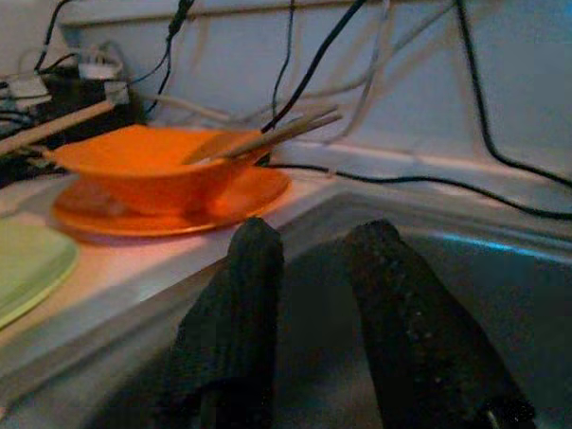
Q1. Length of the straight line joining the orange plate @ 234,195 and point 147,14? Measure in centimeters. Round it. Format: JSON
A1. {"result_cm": 38}

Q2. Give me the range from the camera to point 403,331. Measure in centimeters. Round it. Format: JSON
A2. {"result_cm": 6}

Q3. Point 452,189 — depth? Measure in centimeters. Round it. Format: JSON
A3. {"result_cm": 38}

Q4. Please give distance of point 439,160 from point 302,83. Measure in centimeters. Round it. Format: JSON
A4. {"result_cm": 16}

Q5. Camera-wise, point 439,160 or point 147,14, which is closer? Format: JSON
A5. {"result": "point 439,160"}

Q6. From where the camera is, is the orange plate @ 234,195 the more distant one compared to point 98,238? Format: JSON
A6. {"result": true}

